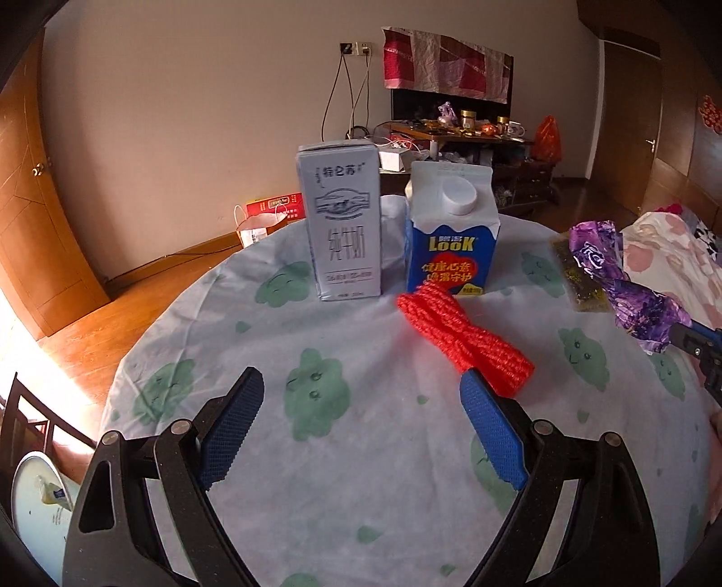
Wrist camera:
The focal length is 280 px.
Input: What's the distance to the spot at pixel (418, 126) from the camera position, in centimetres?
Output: 126.9 centimetres
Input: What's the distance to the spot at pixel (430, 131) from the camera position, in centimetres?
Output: 119.0 centimetres
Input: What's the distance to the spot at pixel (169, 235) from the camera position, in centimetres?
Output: 130.7 centimetres
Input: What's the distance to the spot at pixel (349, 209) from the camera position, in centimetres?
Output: 19.4 centimetres
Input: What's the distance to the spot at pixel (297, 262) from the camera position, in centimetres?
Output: 28.5 centimetres
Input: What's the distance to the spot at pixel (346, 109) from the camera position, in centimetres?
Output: 127.6 centimetres
